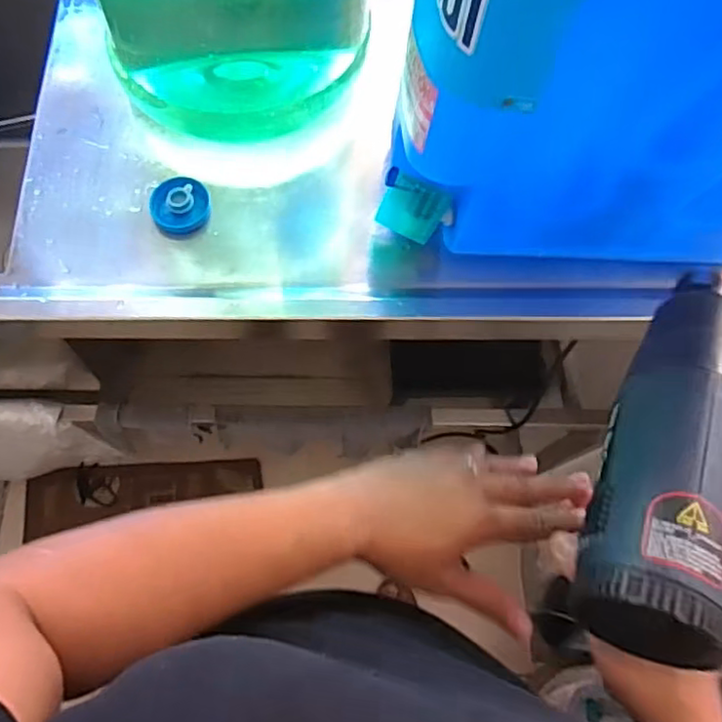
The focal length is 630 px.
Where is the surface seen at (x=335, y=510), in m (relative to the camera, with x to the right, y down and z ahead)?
(-0.020, 0.090, 0.389)

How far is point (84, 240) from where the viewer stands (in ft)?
1.82

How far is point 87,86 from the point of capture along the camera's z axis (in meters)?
0.61

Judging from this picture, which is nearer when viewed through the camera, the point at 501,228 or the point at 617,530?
the point at 617,530

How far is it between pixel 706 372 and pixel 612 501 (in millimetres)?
98

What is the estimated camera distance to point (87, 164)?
58.6 cm

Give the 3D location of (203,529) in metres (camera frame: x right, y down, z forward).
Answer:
(-0.091, 0.093, 0.348)

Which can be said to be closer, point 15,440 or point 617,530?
point 617,530

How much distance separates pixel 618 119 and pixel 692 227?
16.5 centimetres

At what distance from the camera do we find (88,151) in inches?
23.16

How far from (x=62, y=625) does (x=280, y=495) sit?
138 mm

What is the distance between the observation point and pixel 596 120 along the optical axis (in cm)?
40.2

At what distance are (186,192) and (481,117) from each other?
11.29 inches

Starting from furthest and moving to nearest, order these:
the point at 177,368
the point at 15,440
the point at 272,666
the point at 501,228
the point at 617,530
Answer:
the point at 177,368 > the point at 15,440 > the point at 501,228 > the point at 617,530 > the point at 272,666

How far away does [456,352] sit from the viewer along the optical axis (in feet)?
4.35

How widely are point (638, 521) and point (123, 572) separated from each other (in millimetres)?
260

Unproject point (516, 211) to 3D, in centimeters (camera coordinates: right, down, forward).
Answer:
(11.7, -11.9, 51.6)

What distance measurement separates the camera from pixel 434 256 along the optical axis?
606 millimetres

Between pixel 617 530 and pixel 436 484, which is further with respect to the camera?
pixel 436 484

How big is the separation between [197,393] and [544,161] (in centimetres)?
98.5

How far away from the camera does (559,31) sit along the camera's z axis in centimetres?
34.7

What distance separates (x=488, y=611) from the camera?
41.3 centimetres

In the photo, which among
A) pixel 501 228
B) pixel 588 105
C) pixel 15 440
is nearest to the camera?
pixel 588 105
